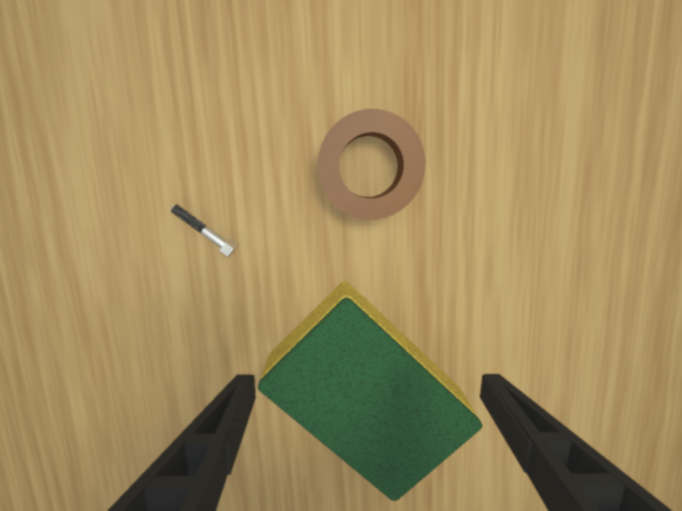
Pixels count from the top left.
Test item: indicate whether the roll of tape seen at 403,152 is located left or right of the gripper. right
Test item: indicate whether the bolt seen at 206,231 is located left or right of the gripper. left
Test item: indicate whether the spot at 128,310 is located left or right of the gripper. left
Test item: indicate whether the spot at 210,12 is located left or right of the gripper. left
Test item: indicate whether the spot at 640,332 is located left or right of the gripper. right
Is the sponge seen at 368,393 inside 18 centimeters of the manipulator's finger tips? yep
